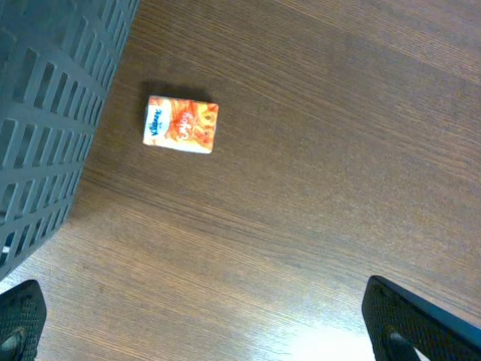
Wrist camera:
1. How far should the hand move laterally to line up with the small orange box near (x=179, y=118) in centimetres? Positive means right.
-2.8
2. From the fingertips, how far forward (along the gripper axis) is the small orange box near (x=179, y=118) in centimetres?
26.8
